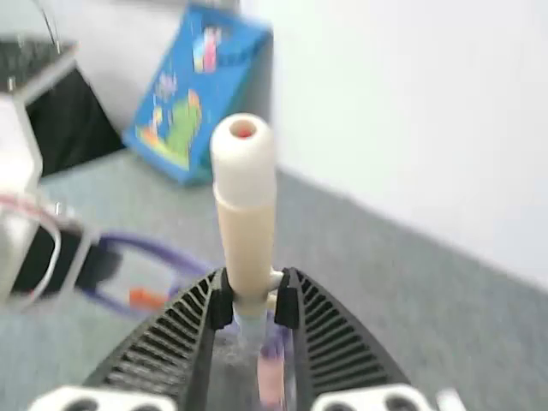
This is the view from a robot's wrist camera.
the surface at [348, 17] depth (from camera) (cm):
50
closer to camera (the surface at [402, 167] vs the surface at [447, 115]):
surface at [447, 115]
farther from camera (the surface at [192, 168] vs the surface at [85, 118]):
surface at [85, 118]
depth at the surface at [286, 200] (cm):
58
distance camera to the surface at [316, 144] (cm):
63
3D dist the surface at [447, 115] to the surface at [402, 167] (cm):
10
